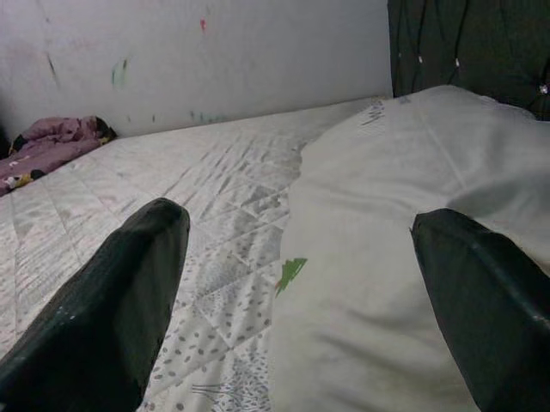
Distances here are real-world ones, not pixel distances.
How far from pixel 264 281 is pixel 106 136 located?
137.4 centimetres

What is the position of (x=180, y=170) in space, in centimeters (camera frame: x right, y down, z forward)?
(-26.6, -9.0, 96.3)

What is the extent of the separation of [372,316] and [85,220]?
0.73 metres

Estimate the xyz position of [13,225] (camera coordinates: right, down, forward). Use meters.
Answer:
(-0.620, 0.053, 0.819)

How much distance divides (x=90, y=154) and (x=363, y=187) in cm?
137.7

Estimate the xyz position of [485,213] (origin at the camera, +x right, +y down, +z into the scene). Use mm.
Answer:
(124, 6, 206)

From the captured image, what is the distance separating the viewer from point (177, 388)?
329 mm

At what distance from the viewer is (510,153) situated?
0.807 feet

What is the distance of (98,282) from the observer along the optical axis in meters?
0.06

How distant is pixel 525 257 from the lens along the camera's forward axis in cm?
7.1

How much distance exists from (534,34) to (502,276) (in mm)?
475

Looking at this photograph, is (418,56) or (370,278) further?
(418,56)

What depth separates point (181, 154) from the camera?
3.630 feet

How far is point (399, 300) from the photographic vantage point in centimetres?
19.7

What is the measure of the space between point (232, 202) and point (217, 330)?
1.111 feet

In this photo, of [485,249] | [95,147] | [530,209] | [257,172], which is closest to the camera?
[485,249]

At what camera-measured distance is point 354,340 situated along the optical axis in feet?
0.69

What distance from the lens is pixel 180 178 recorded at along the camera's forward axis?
2.921 ft

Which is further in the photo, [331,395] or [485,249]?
[331,395]

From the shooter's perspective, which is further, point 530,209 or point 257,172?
point 257,172

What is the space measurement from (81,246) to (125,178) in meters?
0.39

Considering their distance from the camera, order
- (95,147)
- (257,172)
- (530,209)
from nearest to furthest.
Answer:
(530,209) < (257,172) < (95,147)

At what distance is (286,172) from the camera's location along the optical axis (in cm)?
79.5
